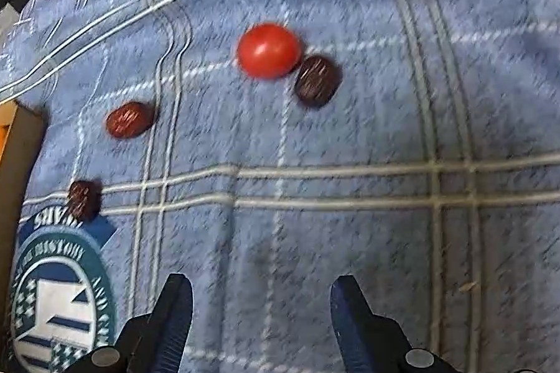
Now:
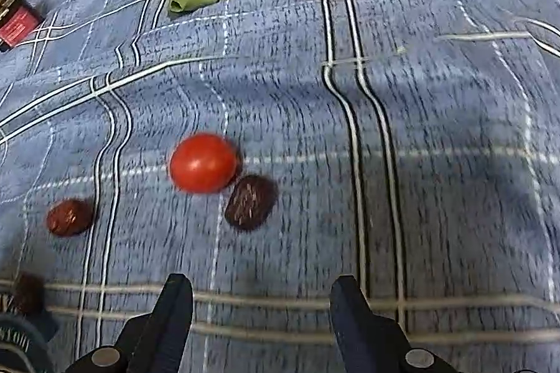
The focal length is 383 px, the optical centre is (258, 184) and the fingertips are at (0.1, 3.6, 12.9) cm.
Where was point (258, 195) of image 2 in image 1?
[325, 71]
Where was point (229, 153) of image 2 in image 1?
[293, 40]
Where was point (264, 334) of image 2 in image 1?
[336, 203]
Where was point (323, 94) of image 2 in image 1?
out of view
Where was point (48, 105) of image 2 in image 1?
[103, 26]
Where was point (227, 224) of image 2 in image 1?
[294, 104]
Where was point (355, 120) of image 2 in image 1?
[410, 10]
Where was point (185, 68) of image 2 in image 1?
out of view
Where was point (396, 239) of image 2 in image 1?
[457, 109]
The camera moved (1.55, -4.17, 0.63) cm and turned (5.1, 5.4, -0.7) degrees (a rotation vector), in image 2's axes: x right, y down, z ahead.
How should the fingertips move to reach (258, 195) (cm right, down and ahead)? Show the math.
Match in image 1: (325, 71)
Lens distortion: small
Corrected for the turn = (325, 71) rotated by (-5.1, -5.4, 0.7) degrees = (288, 109)
Parallax in y = 109 - 195 = -86 px
Pixels from centre = 109 - 184 = -75 px
Depth = (focal length * move down - pixels from centre * move ahead) / parallax = (383 * (-4.17) - (-75) * 0.63) / (-86) = (-1597.11 - (-47.25)) / (-86) = -1549.86 / (-86) = 18.0 cm
Right of the camera = (x - centre x) * depth / focal length = (258 - 258) * 18.0 / 383 = 0.0 cm
Down from the camera = (y - centre y) * depth / focal length = (195 - 184) * 18.0 / 383 = 0.5 cm
From the fingertips = (right, down, depth) - fingertips = (0.0, 0.5, 18.0) - (0.1, 3.6, 12.9) = (-0.1, -3.1, 5.1) cm
Would the fingertips close on that exact spot? no
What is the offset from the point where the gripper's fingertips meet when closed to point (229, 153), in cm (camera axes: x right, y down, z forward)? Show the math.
Match in image 1: (293, 40)
Lens distortion: too large to triangulate
Depth ~ 18.1 cm
Right of the camera = (x - centre x) * depth / focal length = (229 - 258) * 18.1 / 383 = -1.4 cm
Down from the camera = (y - centre y) * depth / focal length = (153 - 184) * 18.1 / 383 = -1.5 cm
From the fingertips = (right, down, depth) - fingertips = (-1.4, -1.5, 18.1) - (0.1, 3.6, 12.9) = (-1.5, -5.1, 5.2) cm
Would the fingertips close on that exact spot? no
